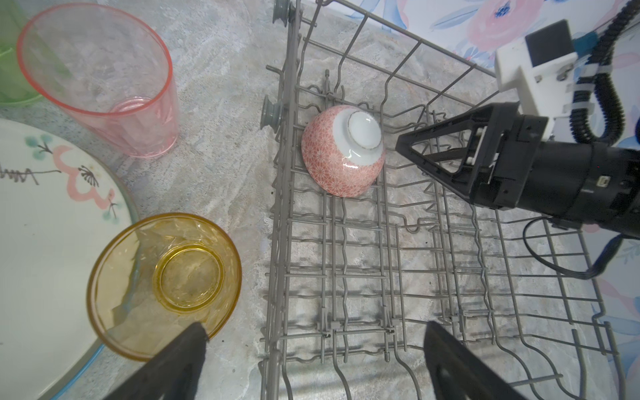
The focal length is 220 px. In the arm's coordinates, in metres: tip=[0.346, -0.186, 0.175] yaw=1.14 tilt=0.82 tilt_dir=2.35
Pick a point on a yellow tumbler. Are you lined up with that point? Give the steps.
Yellow tumbler: pixel (162, 283)
Spot straight below the gripper: (258, 300)
Offset right in the picture ≈ -0.091 m
Offset up in the picture ≈ 0.018 m
Picture right, in the arm's axes = (cos(yaw), sin(yaw)) = (cos(1.14), sin(1.14)) = (0.418, 0.909)
Picture up, in the arm's axes = (-sin(yaw), cos(yaw)) = (-0.909, 0.418)
Move = offset right * picture right + offset up * picture up = -0.091 * (0.418, 0.909) + 0.018 * (-0.909, 0.418) = (-0.054, -0.075) m
New position = tip + move = (0.346, -0.186) + (-0.054, -0.075) = (0.292, -0.261) m
Distance to move = sqrt((-0.054)^2 + (-0.075)^2) = 0.092 m
Lined up (within 0.02 m)? 0.092 >= 0.02, so no
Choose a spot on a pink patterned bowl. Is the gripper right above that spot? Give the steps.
Pink patterned bowl: pixel (341, 156)
Spot straight below the gripper: (258, 300)
Offset right in the picture ≈ 0.075 m
Offset up in the picture ≈ 0.144 m
Picture right, in the arm's axes = (cos(yaw), sin(yaw)) = (cos(1.14), sin(1.14)) = (0.418, 0.909)
Picture up, in the arm's axes = (-sin(yaw), cos(yaw)) = (-0.909, 0.418)
Move = offset right * picture right + offset up * picture up = 0.075 * (0.418, 0.909) + 0.144 * (-0.909, 0.418) = (-0.100, 0.128) m
New position = tip + move = (0.346, -0.186) + (-0.100, 0.128) = (0.246, -0.058) m
Distance to move = sqrt((-0.100)^2 + 0.128^2) = 0.162 m
Lined up (within 0.02 m)? 0.162 >= 0.02, so no
